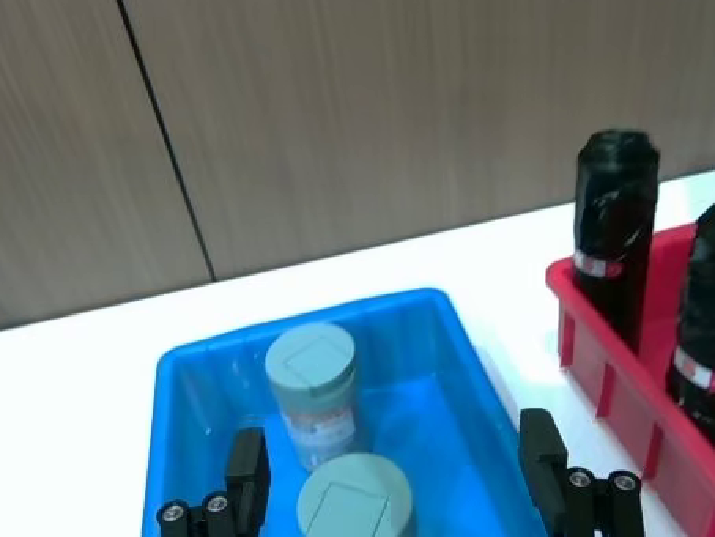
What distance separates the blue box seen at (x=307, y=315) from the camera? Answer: Maybe 380 millimeters.
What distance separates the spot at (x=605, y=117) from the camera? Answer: Maybe 528 millimeters.
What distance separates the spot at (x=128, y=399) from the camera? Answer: Maybe 439 millimeters.
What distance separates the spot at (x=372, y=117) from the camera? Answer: Maybe 484 millimeters.
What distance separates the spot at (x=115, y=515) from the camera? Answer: Maybe 367 millimeters.
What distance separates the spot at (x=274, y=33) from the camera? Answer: Maybe 433 millimeters.
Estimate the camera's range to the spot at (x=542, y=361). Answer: 418 millimeters, roughly.
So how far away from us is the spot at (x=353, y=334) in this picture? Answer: 380 millimeters or so.
